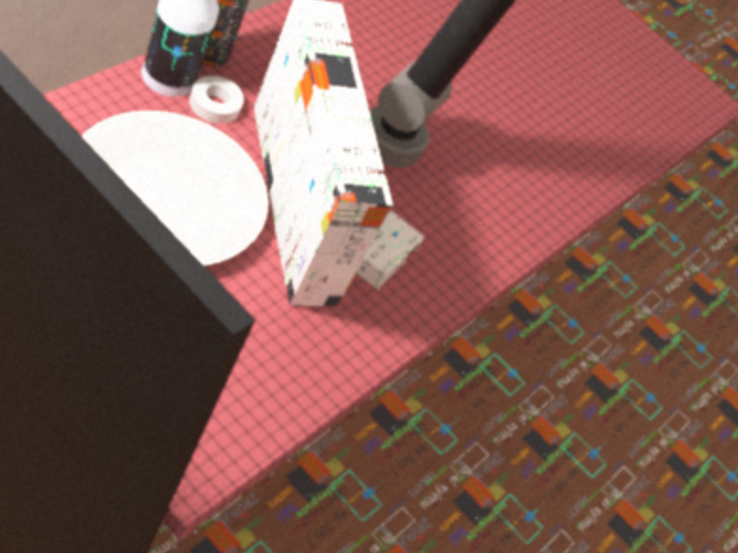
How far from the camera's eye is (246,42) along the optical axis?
1.54 meters

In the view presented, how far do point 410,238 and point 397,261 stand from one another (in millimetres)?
43

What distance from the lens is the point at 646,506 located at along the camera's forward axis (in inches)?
82.20

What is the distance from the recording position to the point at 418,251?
4.648 feet

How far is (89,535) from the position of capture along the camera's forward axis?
40.43 inches

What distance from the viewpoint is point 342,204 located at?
117.0cm

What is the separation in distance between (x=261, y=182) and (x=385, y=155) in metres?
0.19

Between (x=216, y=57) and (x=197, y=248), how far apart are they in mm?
305

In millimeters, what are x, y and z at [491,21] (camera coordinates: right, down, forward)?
(138, -287, 1311)

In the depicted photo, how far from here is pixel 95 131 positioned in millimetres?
1329

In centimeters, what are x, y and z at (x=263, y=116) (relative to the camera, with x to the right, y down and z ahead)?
(-13.0, -19.8, 143.1)

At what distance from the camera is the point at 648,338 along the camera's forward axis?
234.5cm

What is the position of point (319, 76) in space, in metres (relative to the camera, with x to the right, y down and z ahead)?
(-0.054, -0.218, 1.266)

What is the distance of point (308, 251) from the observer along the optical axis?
49.11 inches

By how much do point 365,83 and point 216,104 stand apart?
23.9cm

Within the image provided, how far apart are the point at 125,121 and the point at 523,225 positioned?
0.52 m

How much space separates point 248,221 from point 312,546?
68.9 cm

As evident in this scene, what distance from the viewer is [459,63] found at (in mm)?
1367
